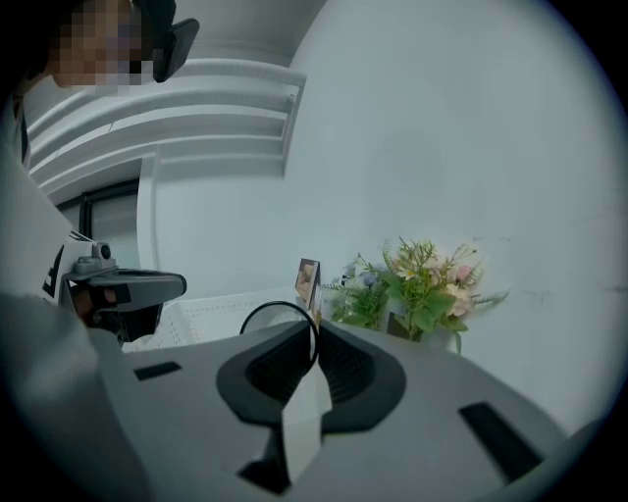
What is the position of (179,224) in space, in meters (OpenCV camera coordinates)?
(-0.865, -0.137, 0.743)

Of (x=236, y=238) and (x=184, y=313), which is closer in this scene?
(x=184, y=313)

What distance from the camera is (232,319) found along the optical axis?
1.179ft

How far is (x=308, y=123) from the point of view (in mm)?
648

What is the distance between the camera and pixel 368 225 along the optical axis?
0.412 meters

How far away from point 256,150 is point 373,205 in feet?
3.491

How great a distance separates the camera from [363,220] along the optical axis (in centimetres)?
42.6

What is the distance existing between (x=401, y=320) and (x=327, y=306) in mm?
171

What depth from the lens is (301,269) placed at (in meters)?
0.792

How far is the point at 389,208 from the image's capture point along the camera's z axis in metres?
0.343

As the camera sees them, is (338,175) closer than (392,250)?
No

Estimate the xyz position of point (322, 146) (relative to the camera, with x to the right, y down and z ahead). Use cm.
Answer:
(3.1, -42.7, 57.0)

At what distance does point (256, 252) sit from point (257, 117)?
1.035 meters

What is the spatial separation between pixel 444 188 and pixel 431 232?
0.298ft

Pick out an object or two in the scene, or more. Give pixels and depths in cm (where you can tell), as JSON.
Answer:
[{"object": "basket", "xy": [211, 315], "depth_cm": 34.2}, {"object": "flowers", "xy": [422, 285], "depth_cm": 17.7}, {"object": "cup", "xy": [280, 305]}]

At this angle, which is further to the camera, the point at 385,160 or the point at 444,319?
the point at 385,160

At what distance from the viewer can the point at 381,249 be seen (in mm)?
379

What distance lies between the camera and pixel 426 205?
259 mm
